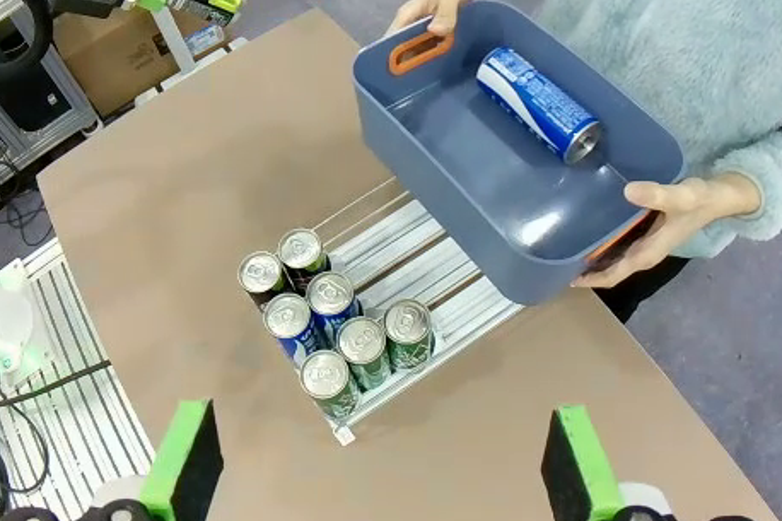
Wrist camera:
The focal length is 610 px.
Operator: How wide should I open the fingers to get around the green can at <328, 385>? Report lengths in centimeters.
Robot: 4.8cm
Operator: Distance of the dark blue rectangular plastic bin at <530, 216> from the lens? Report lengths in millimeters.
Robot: 577mm
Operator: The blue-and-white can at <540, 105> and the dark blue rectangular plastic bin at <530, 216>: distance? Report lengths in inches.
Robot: 4.3in
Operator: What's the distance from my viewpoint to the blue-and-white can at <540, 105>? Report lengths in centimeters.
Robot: 56.6cm
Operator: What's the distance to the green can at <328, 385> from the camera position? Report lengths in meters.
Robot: 0.623m
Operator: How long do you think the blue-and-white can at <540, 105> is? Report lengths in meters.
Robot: 0.138m
